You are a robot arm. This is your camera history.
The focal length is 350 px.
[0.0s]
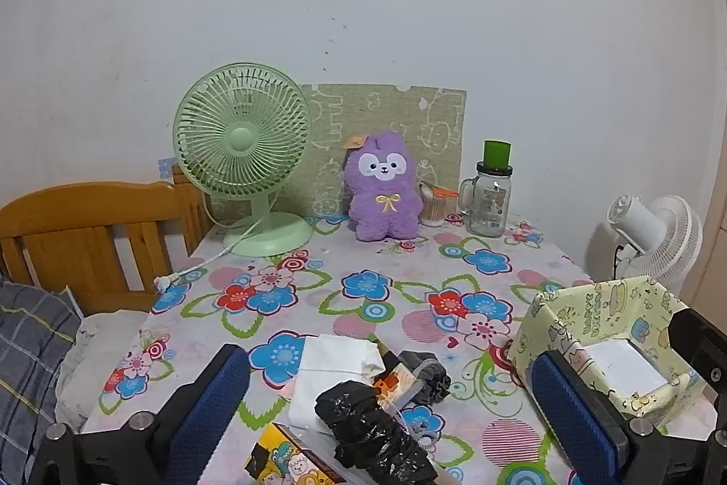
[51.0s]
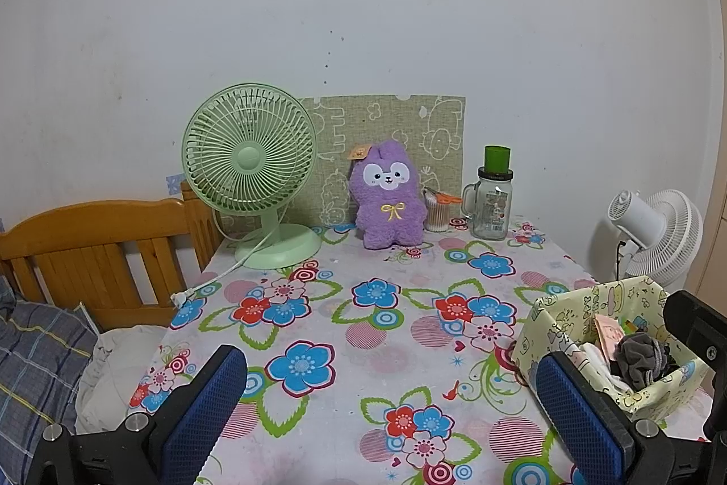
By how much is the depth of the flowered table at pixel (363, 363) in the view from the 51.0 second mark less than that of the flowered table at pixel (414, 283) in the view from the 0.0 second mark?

12 cm.

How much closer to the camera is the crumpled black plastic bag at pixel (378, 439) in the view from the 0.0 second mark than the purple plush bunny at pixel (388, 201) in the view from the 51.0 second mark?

42 cm.

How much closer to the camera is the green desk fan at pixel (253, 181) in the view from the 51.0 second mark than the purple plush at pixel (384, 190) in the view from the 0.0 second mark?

14 cm.

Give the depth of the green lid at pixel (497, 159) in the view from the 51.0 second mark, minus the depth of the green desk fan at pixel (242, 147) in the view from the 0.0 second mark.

18 cm.

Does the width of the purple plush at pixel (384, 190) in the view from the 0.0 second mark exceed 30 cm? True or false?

False.

